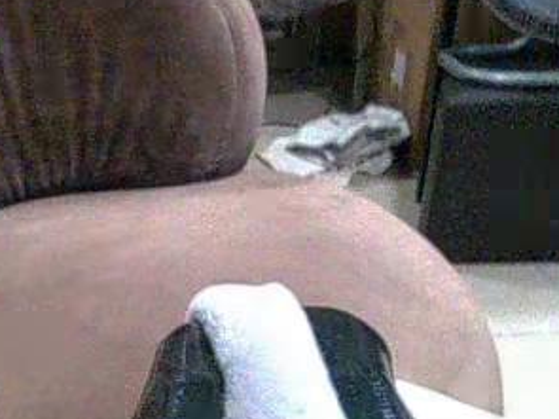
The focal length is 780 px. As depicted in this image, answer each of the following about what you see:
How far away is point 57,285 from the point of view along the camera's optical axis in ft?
1.842

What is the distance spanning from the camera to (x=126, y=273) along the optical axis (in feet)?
1.876

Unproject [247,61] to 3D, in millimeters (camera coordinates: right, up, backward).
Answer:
(-35, 151, -820)

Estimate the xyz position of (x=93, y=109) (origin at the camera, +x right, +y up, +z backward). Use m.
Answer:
(-0.187, 0.100, -0.775)

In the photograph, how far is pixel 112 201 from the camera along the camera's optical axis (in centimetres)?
74.5

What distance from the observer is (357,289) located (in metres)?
0.578

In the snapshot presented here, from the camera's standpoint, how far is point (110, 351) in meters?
0.476

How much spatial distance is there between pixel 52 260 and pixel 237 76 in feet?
1.003

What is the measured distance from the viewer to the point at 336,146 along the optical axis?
1733 millimetres

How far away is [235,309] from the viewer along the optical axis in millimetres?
79

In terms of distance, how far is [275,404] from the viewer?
0.066 meters

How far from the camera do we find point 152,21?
0.767 metres

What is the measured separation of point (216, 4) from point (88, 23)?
129mm

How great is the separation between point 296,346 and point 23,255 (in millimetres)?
587

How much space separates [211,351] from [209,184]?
0.740 m

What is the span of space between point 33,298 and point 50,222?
15.8cm

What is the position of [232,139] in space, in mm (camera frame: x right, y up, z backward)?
(-52, 73, -835)
